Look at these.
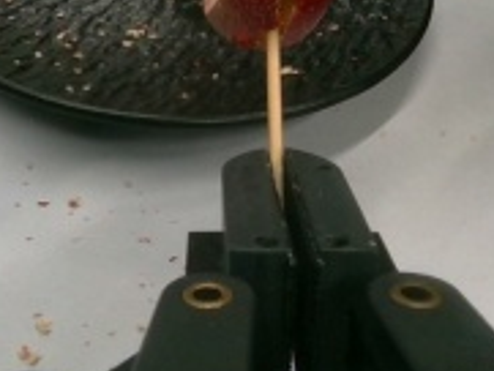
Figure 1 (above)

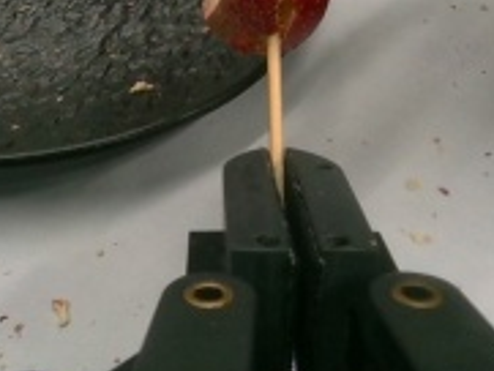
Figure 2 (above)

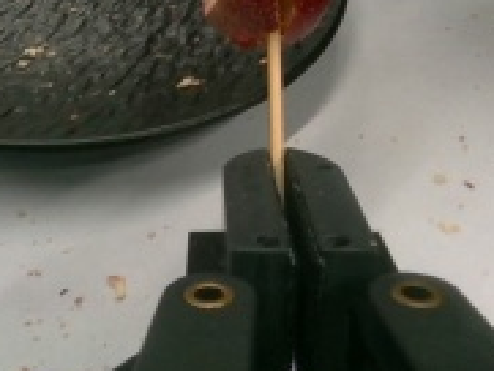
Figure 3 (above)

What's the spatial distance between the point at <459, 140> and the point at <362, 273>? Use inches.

5.8in.

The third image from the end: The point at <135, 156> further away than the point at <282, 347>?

Yes.

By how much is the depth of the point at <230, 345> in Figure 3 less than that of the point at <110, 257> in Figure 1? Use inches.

3.9in.

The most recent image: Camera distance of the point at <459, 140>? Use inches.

8.2in.

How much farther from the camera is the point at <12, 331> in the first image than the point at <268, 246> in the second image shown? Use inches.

2.6in.

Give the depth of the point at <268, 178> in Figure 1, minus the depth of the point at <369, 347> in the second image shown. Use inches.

1.1in.

